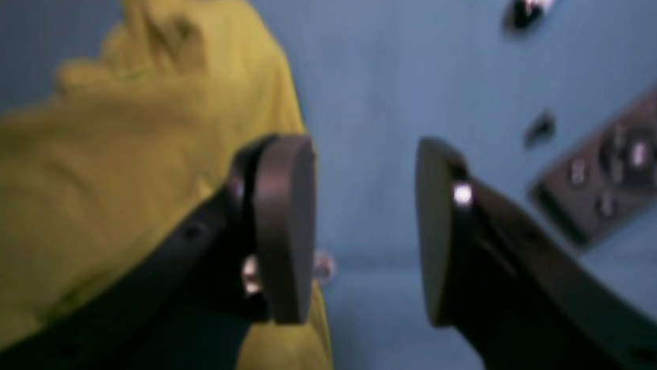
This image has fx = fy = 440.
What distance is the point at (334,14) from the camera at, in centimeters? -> 27.8 centimeters
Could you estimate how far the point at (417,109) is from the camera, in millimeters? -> 244 millimeters
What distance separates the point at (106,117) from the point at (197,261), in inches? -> 11.5 inches
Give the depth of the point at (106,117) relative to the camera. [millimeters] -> 325 millimeters
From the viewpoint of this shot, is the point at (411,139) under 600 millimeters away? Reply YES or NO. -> YES
